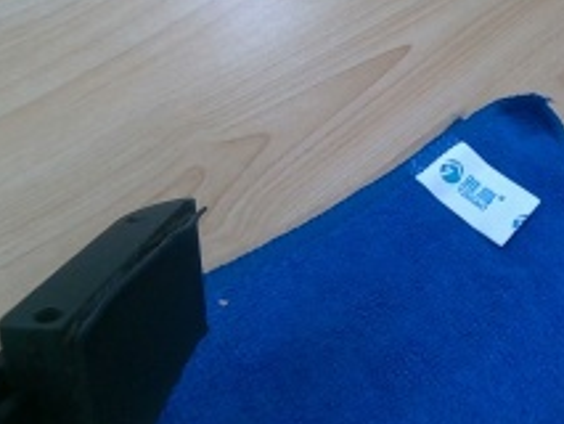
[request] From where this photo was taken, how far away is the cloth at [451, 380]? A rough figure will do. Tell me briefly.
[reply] Looks like 156 mm.
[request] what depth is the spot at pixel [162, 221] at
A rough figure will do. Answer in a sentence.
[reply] I'd estimate 92 mm.
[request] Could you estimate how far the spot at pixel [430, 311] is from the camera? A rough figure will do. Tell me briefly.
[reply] 166 mm or so.
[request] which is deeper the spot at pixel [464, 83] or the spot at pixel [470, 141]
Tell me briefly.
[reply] The spot at pixel [464, 83], by depth.
